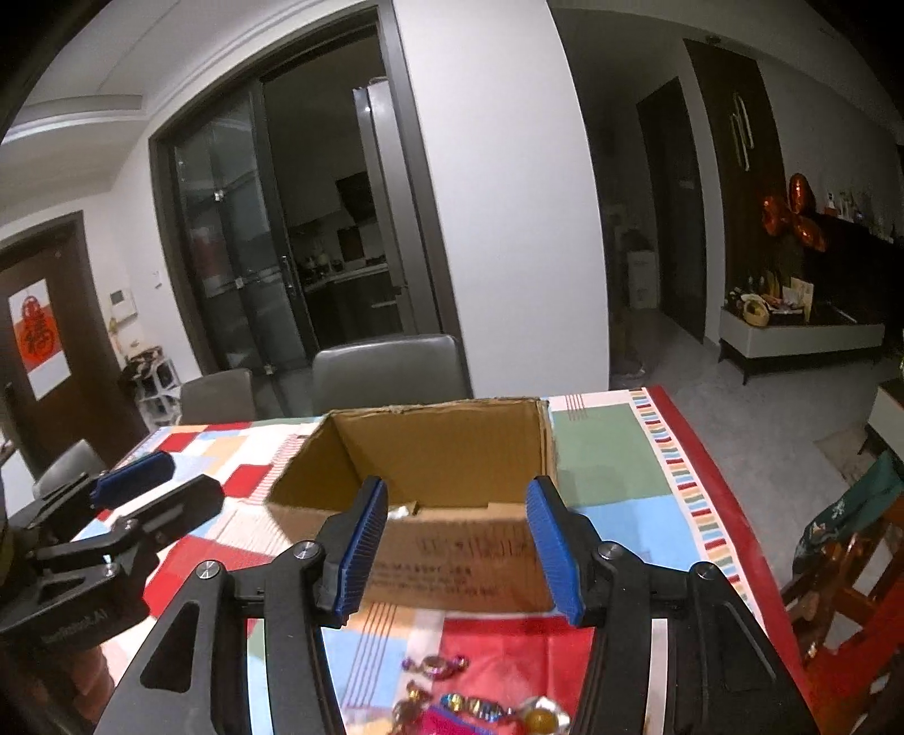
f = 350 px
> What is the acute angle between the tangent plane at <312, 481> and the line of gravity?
1°.
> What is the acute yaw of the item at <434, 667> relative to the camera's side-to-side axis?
1°.
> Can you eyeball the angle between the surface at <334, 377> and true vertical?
29°.
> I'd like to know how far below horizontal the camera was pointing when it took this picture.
24°.
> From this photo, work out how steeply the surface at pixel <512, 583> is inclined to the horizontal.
89°.
